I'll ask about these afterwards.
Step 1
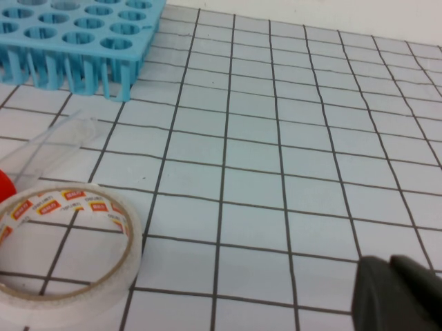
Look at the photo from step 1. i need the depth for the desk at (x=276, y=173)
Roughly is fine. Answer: approximately 35 cm
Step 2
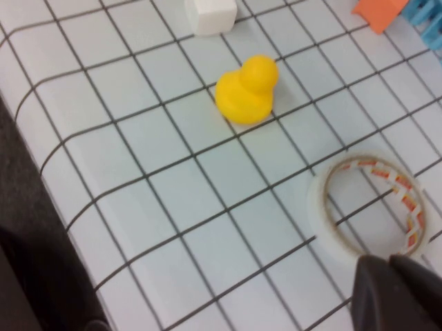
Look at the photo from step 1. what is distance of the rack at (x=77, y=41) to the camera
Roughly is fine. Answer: approximately 39 cm
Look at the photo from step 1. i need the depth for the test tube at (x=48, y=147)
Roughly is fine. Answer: approximately 34 cm
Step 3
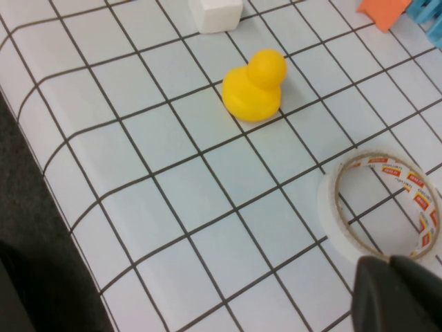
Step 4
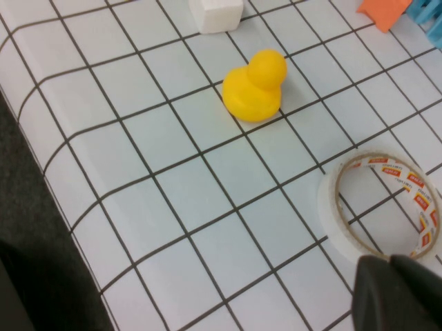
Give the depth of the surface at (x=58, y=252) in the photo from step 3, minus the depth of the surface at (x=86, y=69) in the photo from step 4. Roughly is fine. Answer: 76 cm
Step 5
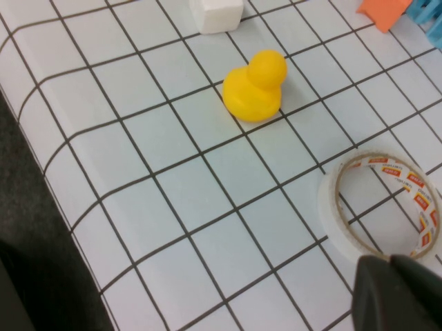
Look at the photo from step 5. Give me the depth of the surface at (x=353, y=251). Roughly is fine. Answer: approximately 29 cm
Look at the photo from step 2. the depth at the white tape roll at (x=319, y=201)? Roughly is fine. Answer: approximately 31 cm
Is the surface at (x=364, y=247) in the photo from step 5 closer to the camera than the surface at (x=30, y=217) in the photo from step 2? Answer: yes
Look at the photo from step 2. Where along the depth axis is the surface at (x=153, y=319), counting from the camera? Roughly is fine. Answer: approximately 26 cm
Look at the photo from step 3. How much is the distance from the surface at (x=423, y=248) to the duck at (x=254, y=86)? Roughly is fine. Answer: approximately 17 cm
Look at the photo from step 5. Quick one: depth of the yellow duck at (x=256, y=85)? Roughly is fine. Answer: approximately 31 cm
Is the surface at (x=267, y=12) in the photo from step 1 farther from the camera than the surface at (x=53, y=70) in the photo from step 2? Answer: yes
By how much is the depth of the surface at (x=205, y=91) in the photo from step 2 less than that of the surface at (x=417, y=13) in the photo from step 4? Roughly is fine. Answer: 10 cm
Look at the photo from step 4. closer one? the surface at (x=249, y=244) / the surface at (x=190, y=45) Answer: the surface at (x=249, y=244)
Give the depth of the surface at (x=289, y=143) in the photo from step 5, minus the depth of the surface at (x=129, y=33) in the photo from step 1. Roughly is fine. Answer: -9 cm
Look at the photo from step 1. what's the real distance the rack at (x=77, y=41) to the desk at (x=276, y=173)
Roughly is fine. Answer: approximately 22 cm
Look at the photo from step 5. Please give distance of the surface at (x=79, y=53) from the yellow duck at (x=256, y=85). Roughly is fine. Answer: approximately 13 cm
